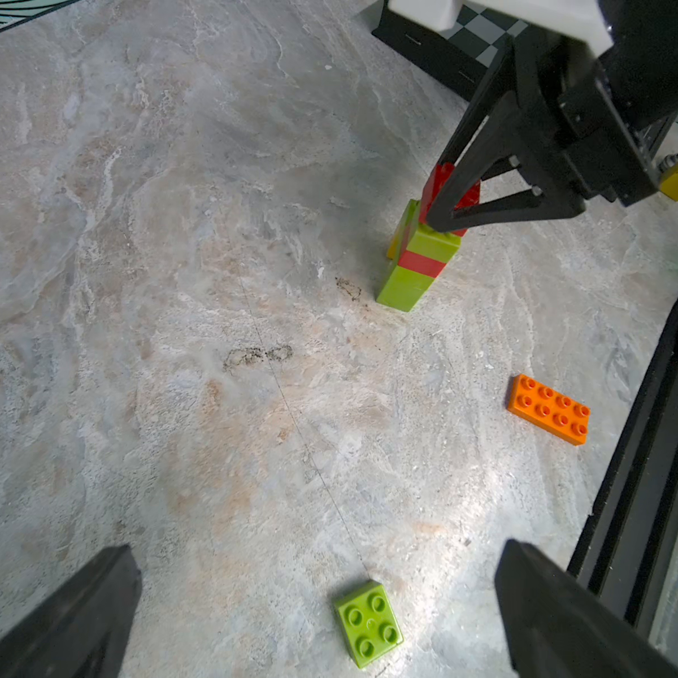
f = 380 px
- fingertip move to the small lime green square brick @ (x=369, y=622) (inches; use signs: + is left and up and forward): -1.4, -6.8, 3.2
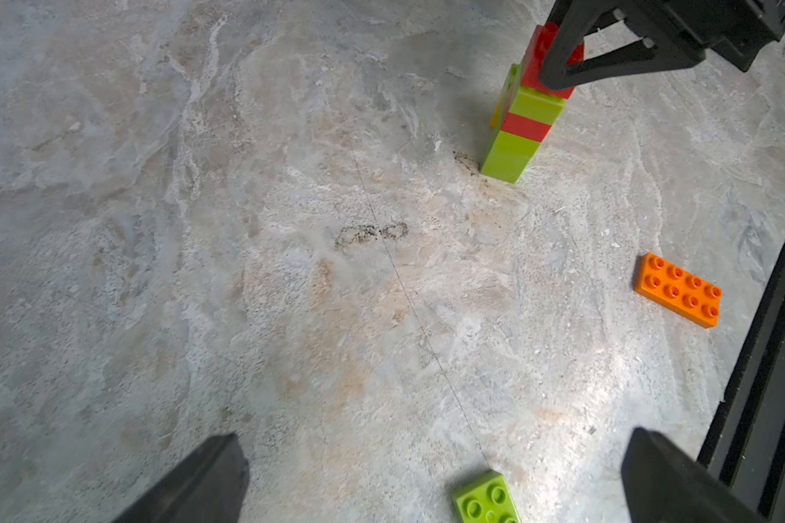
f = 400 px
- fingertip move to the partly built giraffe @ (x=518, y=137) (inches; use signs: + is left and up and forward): -2.5, 0.3, 8.9
